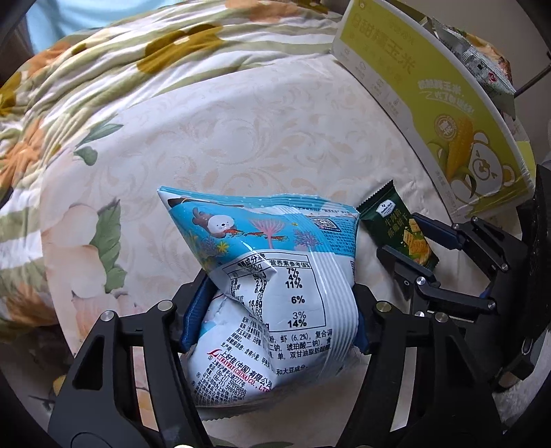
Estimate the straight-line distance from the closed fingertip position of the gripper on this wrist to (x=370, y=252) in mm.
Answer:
90

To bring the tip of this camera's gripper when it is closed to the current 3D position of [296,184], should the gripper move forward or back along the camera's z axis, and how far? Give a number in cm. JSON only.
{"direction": "forward", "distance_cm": 4.3}

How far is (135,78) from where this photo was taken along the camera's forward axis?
398 millimetres

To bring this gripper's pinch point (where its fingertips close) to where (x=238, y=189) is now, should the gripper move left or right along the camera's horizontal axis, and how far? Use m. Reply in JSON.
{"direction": "left", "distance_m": 0.028}

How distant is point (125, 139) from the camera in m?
0.158

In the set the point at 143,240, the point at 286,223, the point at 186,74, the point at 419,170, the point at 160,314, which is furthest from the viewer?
the point at 186,74

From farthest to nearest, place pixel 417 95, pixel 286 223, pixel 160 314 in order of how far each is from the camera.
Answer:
pixel 417 95 → pixel 286 223 → pixel 160 314

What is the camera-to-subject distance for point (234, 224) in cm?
8.6

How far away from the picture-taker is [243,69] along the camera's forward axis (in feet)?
1.479

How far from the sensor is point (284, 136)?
0.613 ft

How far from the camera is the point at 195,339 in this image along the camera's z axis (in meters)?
0.073

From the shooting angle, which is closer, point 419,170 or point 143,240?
point 143,240

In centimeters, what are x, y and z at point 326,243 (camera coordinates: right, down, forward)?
(2.2, 1.4, 9.1)

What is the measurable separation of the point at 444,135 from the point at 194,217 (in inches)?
9.74

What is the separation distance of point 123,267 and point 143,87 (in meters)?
0.507

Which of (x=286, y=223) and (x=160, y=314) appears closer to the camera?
(x=160, y=314)

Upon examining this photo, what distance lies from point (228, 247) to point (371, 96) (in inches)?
10.80

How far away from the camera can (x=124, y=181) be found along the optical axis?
0.480 ft

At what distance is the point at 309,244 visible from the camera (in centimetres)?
8.8

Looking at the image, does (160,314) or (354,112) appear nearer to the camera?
(160,314)

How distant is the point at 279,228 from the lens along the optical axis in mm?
90

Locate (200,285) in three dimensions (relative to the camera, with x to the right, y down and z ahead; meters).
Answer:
(-0.036, 0.035, 0.092)

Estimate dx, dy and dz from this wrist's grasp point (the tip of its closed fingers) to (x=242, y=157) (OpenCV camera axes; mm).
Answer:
(-27, -80, 42)

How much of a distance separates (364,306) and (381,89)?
25.8cm

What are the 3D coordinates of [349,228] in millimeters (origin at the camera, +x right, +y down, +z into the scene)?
(38, 9, 106)

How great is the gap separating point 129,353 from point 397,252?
185 millimetres

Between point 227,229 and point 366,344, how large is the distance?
0.236 feet
